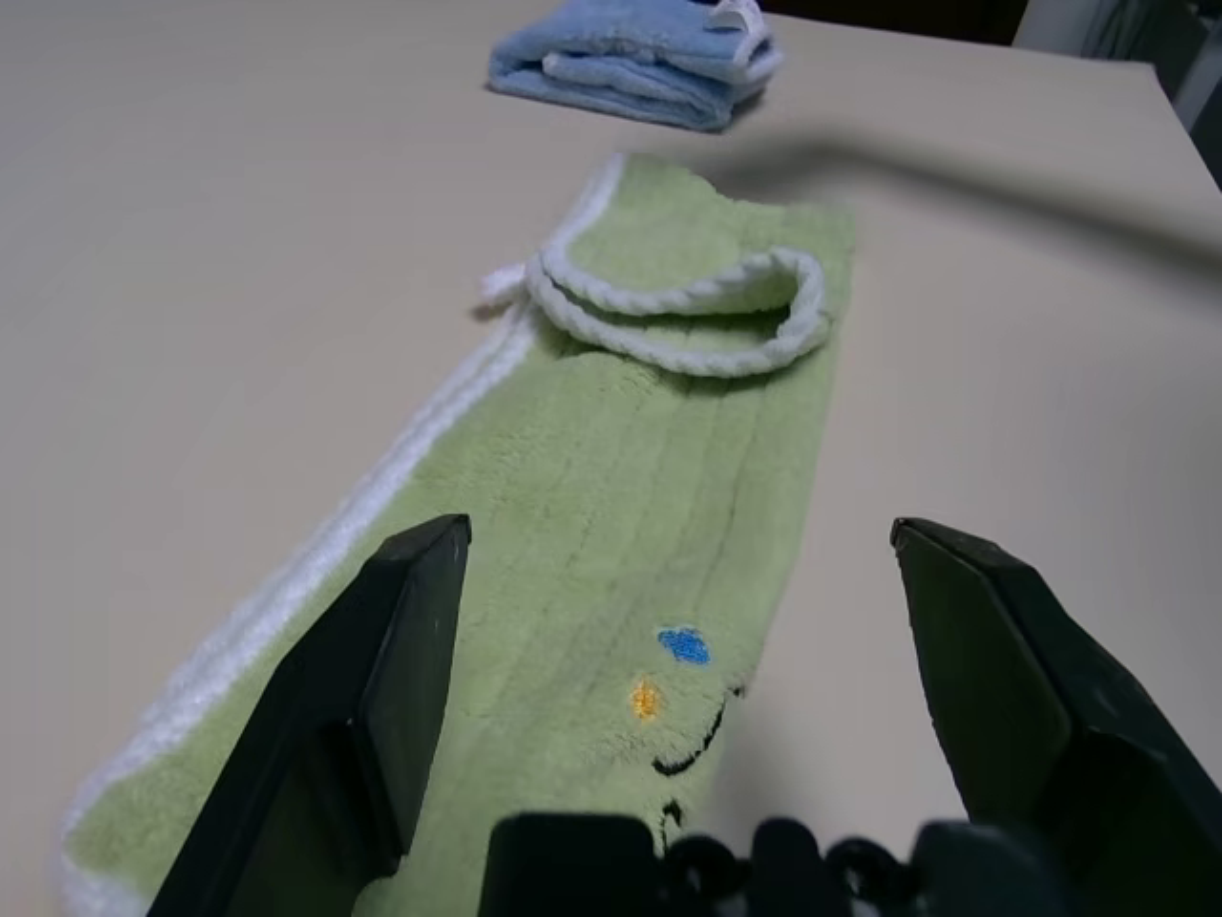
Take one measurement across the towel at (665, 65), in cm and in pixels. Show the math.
Physical size ~ 18.5 cm
Edges: (489, 65), (778, 65)
Size in the image = 778 - 489 = 289 px
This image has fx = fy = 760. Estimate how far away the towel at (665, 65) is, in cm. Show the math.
Depth = focal length * physical size / size in the image = 760 * 18.5 / 289 = 48.7 cm
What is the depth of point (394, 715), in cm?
8.6
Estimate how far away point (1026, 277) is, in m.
0.35
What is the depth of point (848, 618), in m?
0.20
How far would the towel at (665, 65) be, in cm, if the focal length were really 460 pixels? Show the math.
Depth = focal length * physical size / size in the image = 460 * 18.5 / 289 = 29.4 cm
